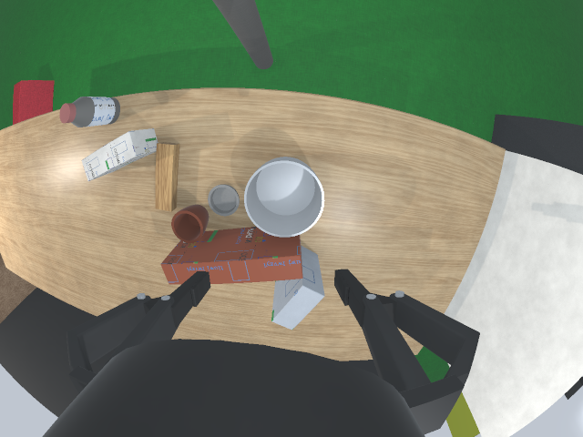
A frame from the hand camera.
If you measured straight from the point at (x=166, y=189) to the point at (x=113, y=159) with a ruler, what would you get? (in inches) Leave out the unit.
4

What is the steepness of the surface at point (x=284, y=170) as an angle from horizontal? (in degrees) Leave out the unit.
0

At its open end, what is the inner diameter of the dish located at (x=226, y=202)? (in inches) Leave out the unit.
2

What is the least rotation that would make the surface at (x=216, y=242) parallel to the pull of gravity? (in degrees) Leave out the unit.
0

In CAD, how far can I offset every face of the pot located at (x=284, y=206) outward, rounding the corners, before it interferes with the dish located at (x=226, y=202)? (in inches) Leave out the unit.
1

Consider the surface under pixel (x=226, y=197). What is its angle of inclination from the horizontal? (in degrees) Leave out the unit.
0

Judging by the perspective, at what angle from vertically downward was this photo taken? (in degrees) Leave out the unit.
22

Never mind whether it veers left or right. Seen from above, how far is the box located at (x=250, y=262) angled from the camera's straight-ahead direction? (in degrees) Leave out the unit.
83

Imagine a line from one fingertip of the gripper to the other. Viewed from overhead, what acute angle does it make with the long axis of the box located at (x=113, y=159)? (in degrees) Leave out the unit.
13

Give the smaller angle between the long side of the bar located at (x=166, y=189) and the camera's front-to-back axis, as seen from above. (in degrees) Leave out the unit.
10

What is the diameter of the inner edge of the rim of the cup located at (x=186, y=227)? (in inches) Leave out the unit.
2

